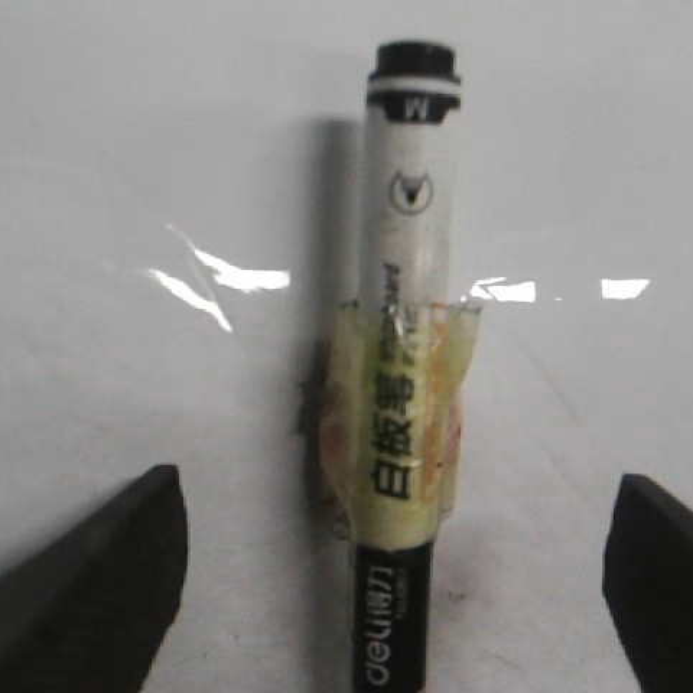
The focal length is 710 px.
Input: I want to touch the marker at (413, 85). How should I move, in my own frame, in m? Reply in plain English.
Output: Looks like 0.002 meters to the right, 0.067 meters up and 0.016 meters forward.
